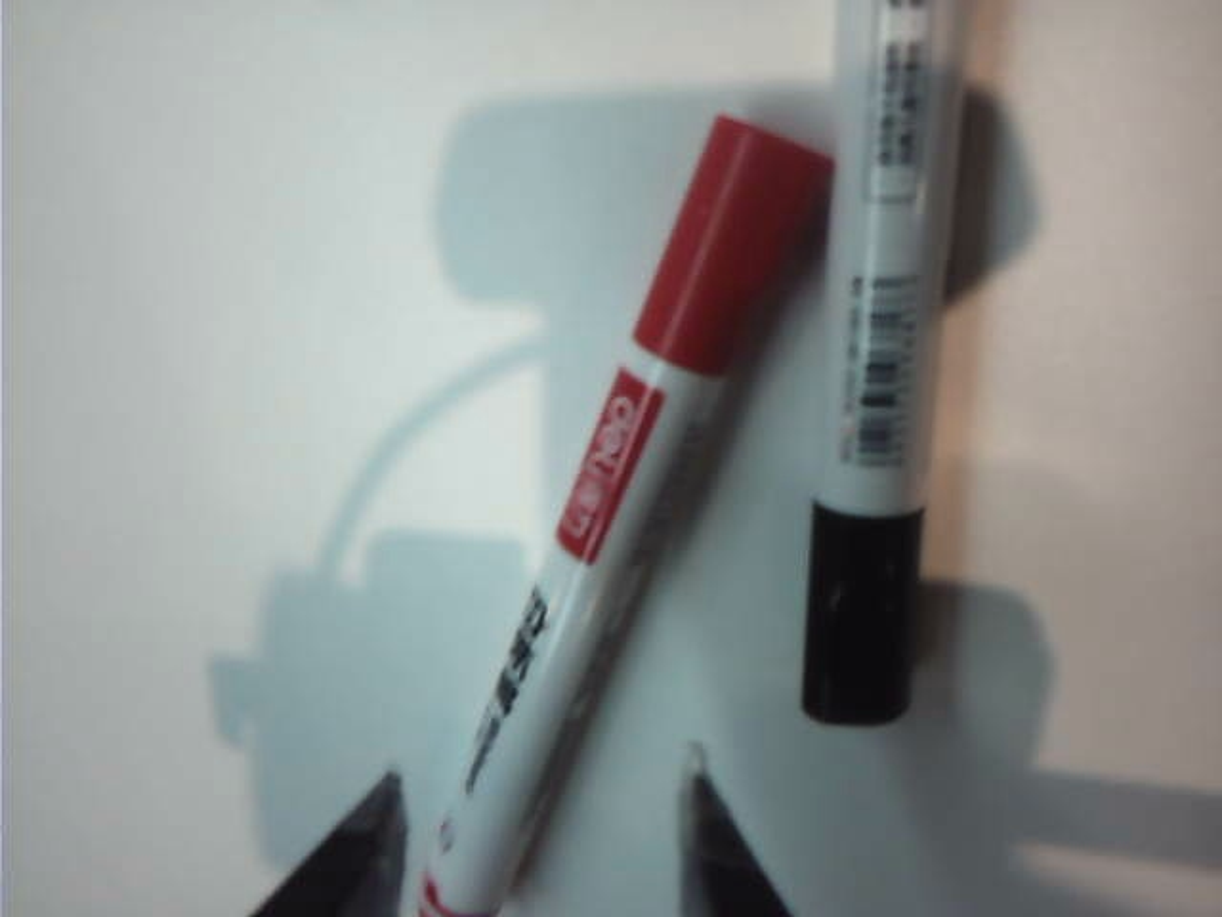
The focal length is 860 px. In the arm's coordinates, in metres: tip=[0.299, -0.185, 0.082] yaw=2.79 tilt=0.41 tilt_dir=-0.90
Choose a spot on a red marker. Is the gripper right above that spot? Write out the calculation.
Red marker: at (631, 480)
Spot straight below the gripper: (680, 611)
Offset right in the image ≈ -0.004 m
Offset up in the image ≈ 0.026 m
Image right, in the arm's axes = (cos(yaw), sin(yaw)) = (cos(2.79), sin(2.79)) = (-0.939, 0.344)
Image up, in the arm's axes = (-sin(yaw), cos(yaw)) = (-0.344, -0.939)
Move = offset right · image right + offset up · image up = -0.004 · (-0.939, 0.344) + 0.026 · (-0.344, -0.939) = (-0.005, -0.026) m
Target = tip + move = (0.299, -0.185) + (-0.005, -0.026) = (0.294, -0.211) m
Distance to move = √((-0.005)² + (-0.026)²) = 0.026 m
Lined up (within 0.02 m)? 0.026 ≥ 0.02, so no
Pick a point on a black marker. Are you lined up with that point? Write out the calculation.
Black marker: at (869, 383)
Spot straight below the gripper: (680, 611)
Offset right in the image ≈ 0.027 m
Offset up in the image ≈ 0.043 m
Image right, in the arm's axes = (cos(yaw), sin(yaw)) = (cos(2.79), sin(2.79)) = (-0.939, 0.344)
Image up, in the arm's axes = (-sin(yaw), cos(yaw)) = (-0.344, -0.939)
Move = offset right · image right + offset up · image up = 0.027 · (-0.939, 0.344) + 0.043 · (-0.344, -0.939) = (-0.040, -0.031) m
Target = tip + move = (0.299, -0.185) + (-0.040, -0.031) = (0.259, -0.216) m
Distance to move = √((-0.040)² + (-0.031)²) = 0.051 m
Lined up (within 0.02 m)? 0.051 ≥ 0.02, so no
